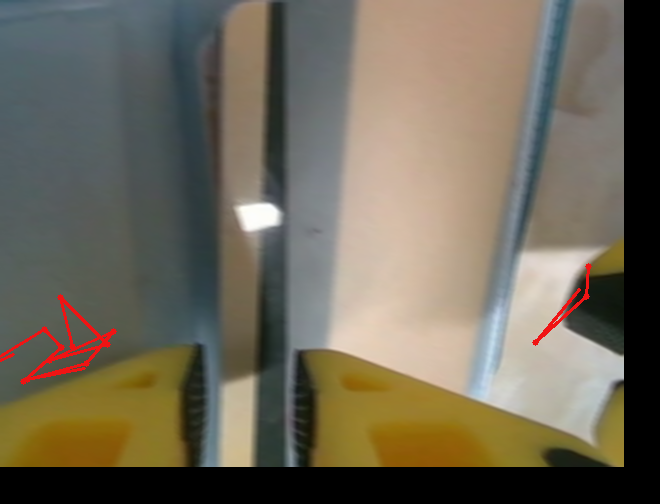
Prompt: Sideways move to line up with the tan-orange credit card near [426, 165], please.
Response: Right: 2.9 centimetres.

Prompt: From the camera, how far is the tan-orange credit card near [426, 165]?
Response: 10.9 centimetres.

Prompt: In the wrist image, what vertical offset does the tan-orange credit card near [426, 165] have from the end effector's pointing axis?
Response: Up: 2.0 centimetres.

